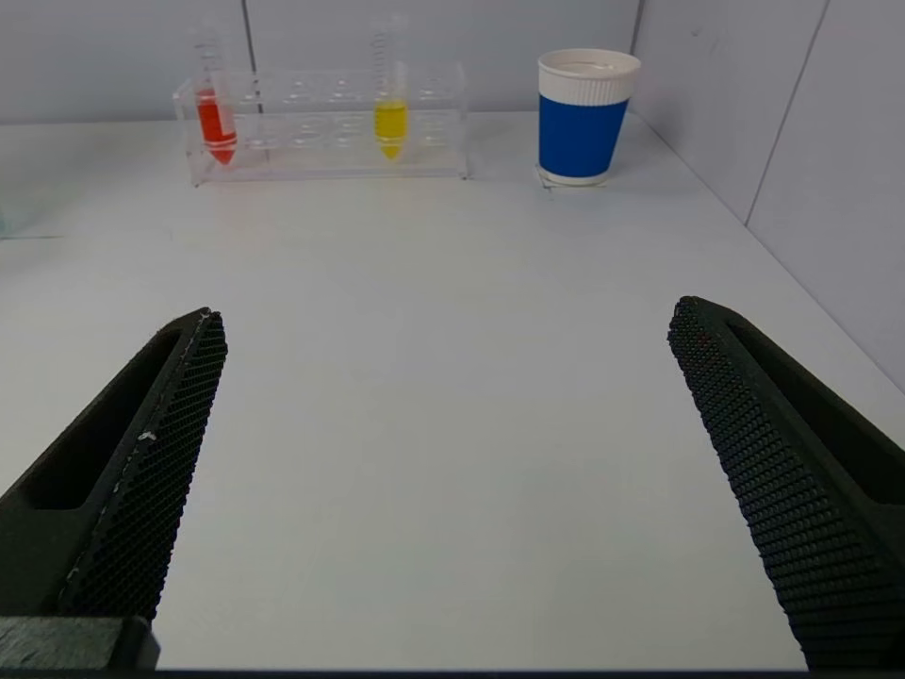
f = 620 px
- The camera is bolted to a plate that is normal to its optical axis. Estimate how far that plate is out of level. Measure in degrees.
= 52
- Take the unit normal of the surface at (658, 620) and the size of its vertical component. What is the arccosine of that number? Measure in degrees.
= 0
